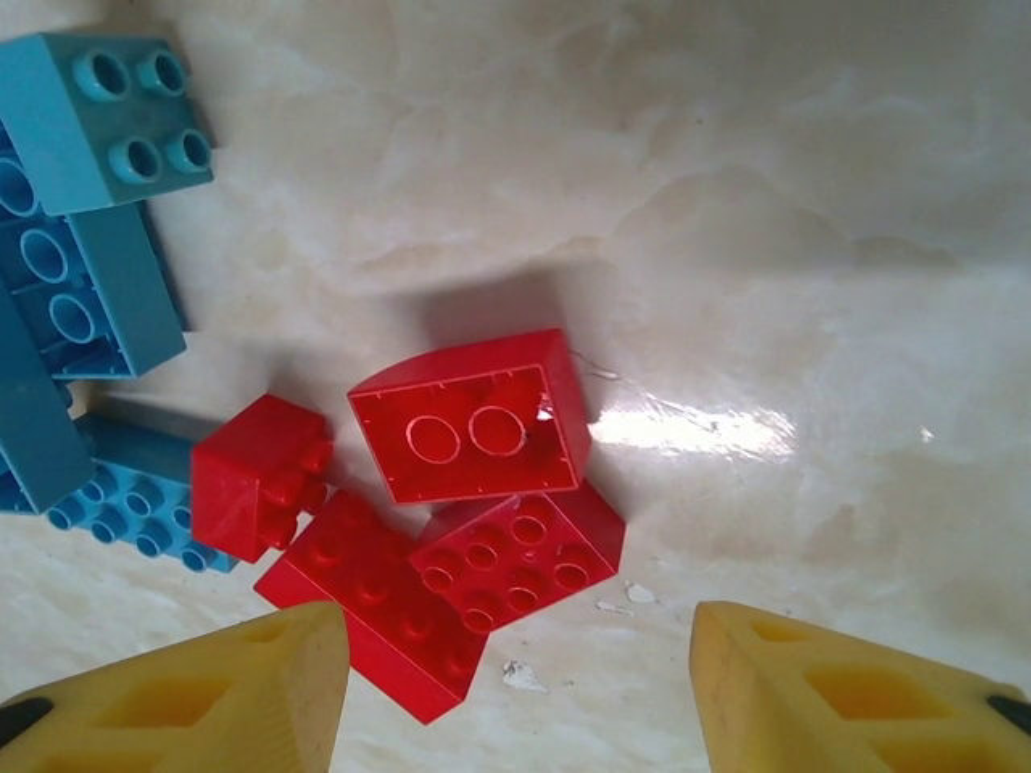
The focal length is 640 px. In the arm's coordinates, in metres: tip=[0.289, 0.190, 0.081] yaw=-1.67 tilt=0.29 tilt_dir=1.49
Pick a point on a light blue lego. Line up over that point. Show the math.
Light blue lego: pixel (99, 119)
Going straight down, the gripper lands at: (590, 441)
Error right in the image ≈ -0.099 m
Error up in the image ≈ 0.068 m
Image right, in the arm's axes = (cos(yaw), sin(yaw)) = (cos(-1.67), sin(-1.67)) = (-0.099, -0.995)
Image up, in the arm's axes = (-sin(yaw), cos(yaw)) = (0.995, -0.099)
Move = error right × image right + error up × image up = -0.099 × (-0.099, -0.995) + 0.068 × (0.995, -0.099) = (0.077, 0.092) m
New position = tip + move = (0.289, 0.190) + (0.077, 0.092) = (0.366, 0.282) m
Length of the move = √(0.077² + 0.092²) = 0.120 m
Lined up before moving (within 0.02 m)? 0.120 ≥ 0.02, so no
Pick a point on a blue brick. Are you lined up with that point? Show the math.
Blue brick: pixel (84, 277)
Going straight down, the gripper lands at: (590, 441)
Error right in the image ≈ -0.130 m
Error up in the image ≈ 0.030 m
Image right, in the arm's axes = (cos(yaw), sin(yaw)) = (cos(-1.67), sin(-1.67)) = (-0.099, -0.995)
Image up, in the arm's axes = (-sin(yaw), cos(yaw)) = (0.995, -0.099)
Move = error right × image right + error up × image up = -0.130 × (-0.099, -0.995) + 0.030 × (0.995, -0.099) = (0.043, 0.126) m
New position = tip + move = (0.289, 0.190) + (0.043, 0.126) = (0.332, 0.316) m
Length of the move = √(0.043² + 0.126²) = 0.133 m
Lined up (within 0.02 m)? 0.133 ≥ 0.02, so no
